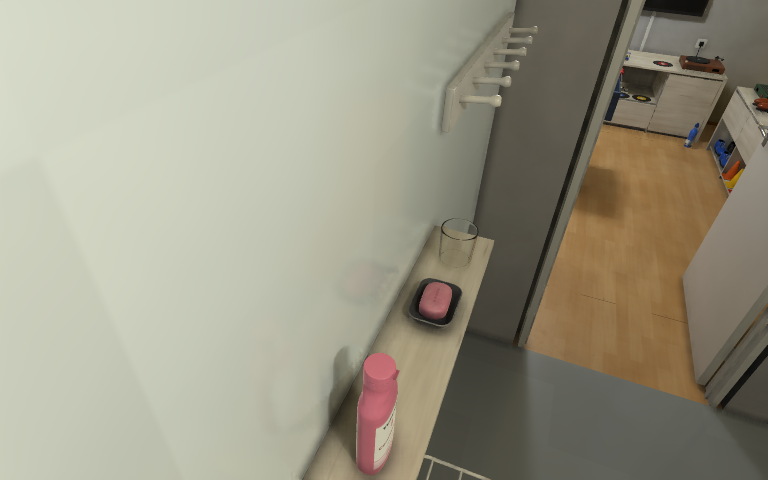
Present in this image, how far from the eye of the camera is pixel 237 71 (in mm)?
308

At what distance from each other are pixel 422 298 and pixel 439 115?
0.356 m

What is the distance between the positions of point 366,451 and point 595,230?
3.096 meters

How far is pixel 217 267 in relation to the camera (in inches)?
13.51

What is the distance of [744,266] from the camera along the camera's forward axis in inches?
84.90

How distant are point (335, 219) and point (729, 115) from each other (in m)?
4.804

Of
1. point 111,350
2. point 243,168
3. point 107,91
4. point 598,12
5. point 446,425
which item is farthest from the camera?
point 446,425

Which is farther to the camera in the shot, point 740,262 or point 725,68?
point 725,68

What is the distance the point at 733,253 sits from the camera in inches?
90.98

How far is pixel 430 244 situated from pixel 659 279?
7.975 feet

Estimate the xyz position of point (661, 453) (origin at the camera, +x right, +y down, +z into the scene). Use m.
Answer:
(1.188, 0.914, 2.016)

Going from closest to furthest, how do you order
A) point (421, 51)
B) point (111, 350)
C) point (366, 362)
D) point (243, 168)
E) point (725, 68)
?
point (111, 350) < point (243, 168) < point (366, 362) < point (421, 51) < point (725, 68)

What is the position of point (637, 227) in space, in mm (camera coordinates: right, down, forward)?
(1812, -89, 3366)

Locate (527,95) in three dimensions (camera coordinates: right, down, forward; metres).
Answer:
(0.526, -0.529, 1.726)

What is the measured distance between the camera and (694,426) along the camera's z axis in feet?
6.974

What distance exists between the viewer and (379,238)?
732 millimetres

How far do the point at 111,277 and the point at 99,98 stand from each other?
0.093 metres

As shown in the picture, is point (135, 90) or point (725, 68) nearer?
point (135, 90)

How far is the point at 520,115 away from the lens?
1776mm

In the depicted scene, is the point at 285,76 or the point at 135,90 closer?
the point at 135,90

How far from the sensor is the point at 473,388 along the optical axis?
2.233 m

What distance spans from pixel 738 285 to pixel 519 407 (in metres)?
1.149

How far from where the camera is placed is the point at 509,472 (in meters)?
1.922
